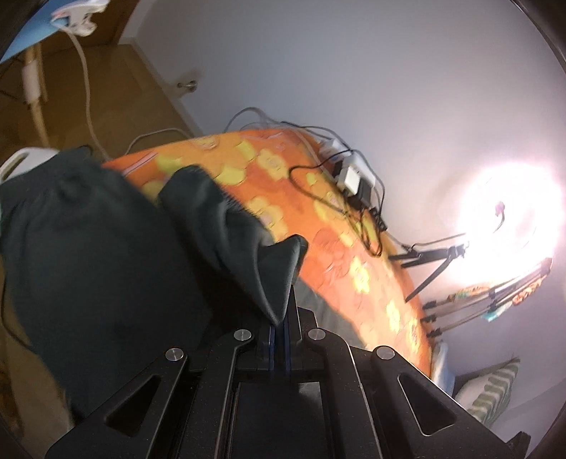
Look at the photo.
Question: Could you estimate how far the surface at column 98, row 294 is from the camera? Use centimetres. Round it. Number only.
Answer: 11

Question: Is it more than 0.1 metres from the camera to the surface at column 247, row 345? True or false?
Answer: False.

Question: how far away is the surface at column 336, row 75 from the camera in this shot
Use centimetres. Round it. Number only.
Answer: 45

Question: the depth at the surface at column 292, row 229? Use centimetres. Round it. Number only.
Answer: 30

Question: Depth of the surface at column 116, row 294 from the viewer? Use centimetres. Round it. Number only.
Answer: 12

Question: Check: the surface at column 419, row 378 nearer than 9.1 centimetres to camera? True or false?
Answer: True.

